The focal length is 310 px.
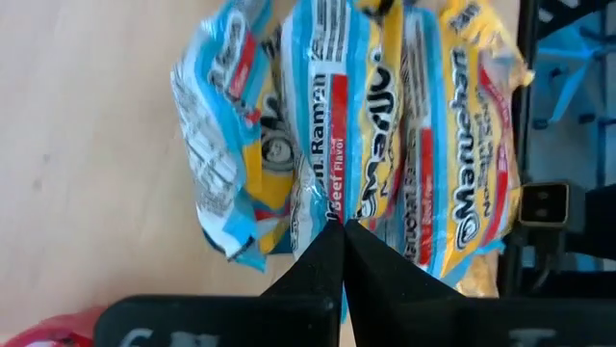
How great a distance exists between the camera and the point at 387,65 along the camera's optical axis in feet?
0.40

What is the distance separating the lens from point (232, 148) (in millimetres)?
121

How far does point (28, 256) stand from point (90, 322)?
7.5 centimetres

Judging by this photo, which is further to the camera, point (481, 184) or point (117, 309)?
point (481, 184)

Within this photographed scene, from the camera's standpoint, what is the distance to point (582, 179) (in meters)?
1.72

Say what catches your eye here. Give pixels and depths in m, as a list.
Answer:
- blue-edged packet (322, 164): 0.108 m

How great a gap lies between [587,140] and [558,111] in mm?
367

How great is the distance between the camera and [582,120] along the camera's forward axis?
177.8cm

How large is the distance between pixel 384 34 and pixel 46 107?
216 millimetres

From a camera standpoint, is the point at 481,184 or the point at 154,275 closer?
the point at 481,184

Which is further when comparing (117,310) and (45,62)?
(45,62)

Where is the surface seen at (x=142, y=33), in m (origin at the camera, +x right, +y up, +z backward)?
(-0.124, 0.106, -0.228)

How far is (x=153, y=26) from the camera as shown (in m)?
0.23

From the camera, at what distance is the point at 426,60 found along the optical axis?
0.15 metres

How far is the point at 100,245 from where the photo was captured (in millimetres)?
202

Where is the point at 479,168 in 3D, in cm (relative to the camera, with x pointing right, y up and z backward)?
(8.8, 0.5, -16.1)

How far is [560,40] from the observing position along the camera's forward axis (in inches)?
65.02
